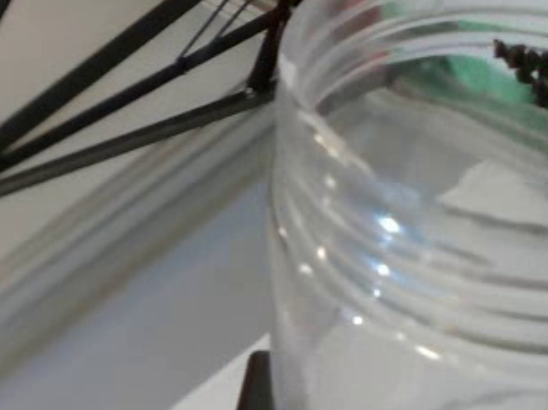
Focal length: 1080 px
Which one is less deep in the scene, pixel (x=22, y=398) or pixel (x=199, y=93)? Answer: pixel (x=22, y=398)
Compared with pixel (x=40, y=350), is pixel (x=128, y=49) farther from the camera? True or false? Answer: False.
For this image, determine the depth of pixel (x=54, y=86). (in mm) No need to be exact. Answer: 902
